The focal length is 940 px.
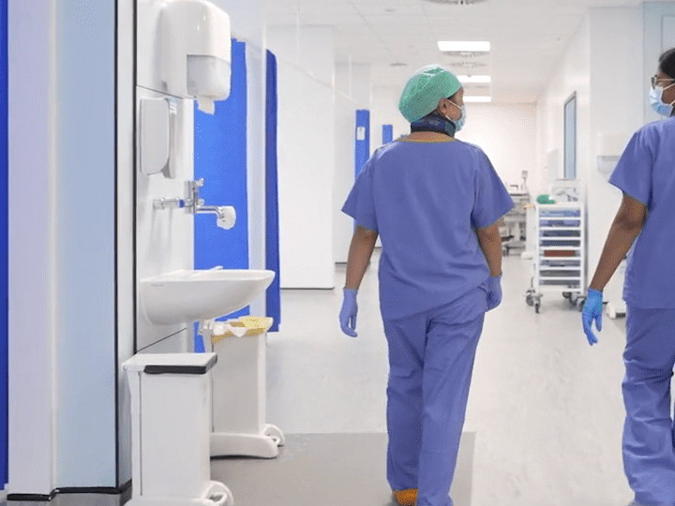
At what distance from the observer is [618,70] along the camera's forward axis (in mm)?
7748

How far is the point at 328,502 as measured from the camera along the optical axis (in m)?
3.26

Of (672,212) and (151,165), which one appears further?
(151,165)

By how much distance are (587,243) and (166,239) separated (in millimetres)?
5408

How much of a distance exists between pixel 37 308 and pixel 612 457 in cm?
214

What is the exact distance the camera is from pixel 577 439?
3.87 metres

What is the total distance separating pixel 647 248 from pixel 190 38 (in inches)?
68.7

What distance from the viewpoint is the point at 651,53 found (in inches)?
300

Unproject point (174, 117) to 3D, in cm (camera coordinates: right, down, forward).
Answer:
(-54, -47, 343)

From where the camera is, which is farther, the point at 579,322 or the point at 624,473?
the point at 579,322

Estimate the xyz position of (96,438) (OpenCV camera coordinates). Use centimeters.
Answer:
(-74, 59, 323)

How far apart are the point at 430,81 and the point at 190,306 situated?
1098mm

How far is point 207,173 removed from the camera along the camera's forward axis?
207 inches

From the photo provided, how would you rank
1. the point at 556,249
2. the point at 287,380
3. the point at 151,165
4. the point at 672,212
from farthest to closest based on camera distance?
the point at 556,249 → the point at 287,380 → the point at 151,165 → the point at 672,212

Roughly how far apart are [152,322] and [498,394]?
2066 millimetres

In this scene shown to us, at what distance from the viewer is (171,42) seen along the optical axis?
3.44 m

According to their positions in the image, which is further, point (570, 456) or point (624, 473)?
point (570, 456)

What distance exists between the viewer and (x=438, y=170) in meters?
2.86

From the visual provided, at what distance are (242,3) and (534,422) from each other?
4.02 meters

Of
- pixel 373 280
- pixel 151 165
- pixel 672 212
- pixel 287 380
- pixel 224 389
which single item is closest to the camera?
pixel 672 212

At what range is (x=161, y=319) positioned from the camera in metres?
3.34

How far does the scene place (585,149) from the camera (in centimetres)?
816

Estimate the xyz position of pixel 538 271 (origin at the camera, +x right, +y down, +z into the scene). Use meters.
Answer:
(1.74, 0.16, 7.96)
